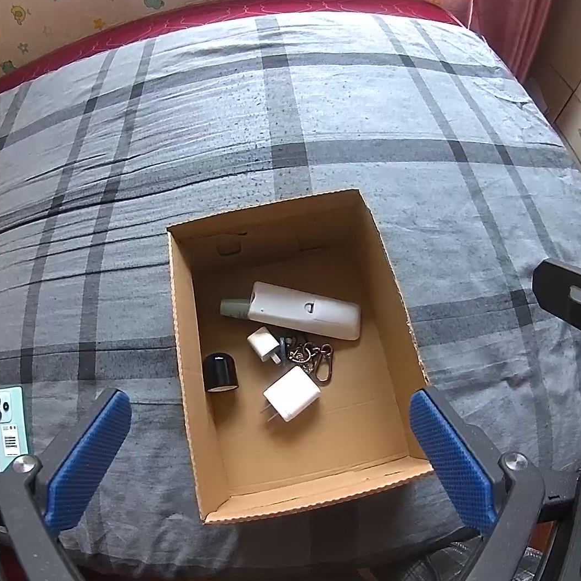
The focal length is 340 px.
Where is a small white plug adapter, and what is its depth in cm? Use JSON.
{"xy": [264, 344], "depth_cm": 37.3}
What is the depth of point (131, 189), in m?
0.51
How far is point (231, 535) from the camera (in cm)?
31.1
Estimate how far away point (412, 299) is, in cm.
40.4
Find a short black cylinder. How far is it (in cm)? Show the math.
Position in the image: (220, 373)
Edge pixels: (216, 353), (222, 391)
Apparent size = √((222 − 216)² + (391 − 353)²) = 38 px
Actual size ≈ 4.3 cm
Distance from the camera = focal length × actual size ÷ apparent size = 340 × 4.3 ÷ 38 = 38.5 cm
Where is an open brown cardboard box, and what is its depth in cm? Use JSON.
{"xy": [384, 268], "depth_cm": 32.3}
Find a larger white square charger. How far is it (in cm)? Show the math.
Position in the image: (291, 393)
Edge pixels: (274, 408), (310, 378)
Apparent size = √((310 − 274)² + (408 − 378)²) = 47 px
Actual size ≈ 5.0 cm
Distance from the camera = focal length × actual size ÷ apparent size = 340 × 5.0 ÷ 47 = 36.2 cm
